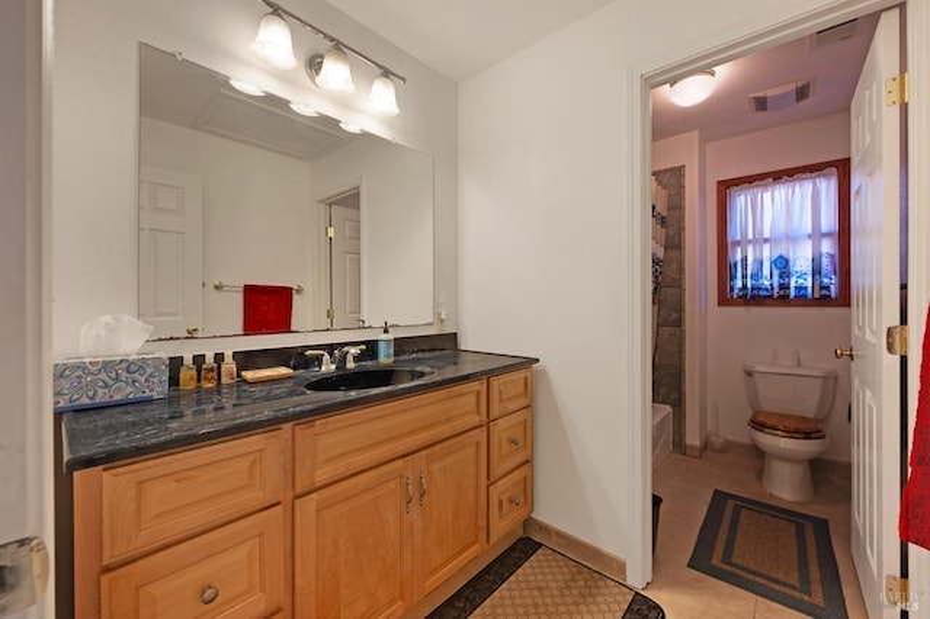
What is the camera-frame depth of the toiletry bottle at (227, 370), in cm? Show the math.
Opposite edges: (228, 351), (228, 384)
Real span parallel to the image plane: about 11.6 cm
Apparent span = 384 - 351 = 33 px
Focal length: about 400 px
Distance from the camera = focal length * real span / apparent span = 400 * 11.6 / 33 = 140.6 cm
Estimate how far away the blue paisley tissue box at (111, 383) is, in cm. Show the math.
Opposite edges: (52, 386), (169, 379)
Real span parallel to the image plane: about 31.9 cm
Apparent span = sqrt((169 - 52)^2 + (386 - 379)^2) = 117 px
Distance from the camera = focal length * real span / apparent span = 400 * 31.9 / 117 = 109.1 cm
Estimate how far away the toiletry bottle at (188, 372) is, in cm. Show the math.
Opposite edges: (189, 355), (189, 389)
Real span parallel to the image plane: about 11.4 cm
Apparent span = 389 - 355 = 34 px
Distance from the camera = focal length * real span / apparent span = 400 * 11.4 / 34 = 134.1 cm
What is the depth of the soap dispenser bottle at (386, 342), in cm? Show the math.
Opposite edges: (386, 320), (386, 363)
Real span parallel to the image plane: about 19.9 cm
Apparent span = 363 - 320 = 43 px
Distance from the camera = focal length * real span / apparent span = 400 * 19.9 / 43 = 185.1 cm
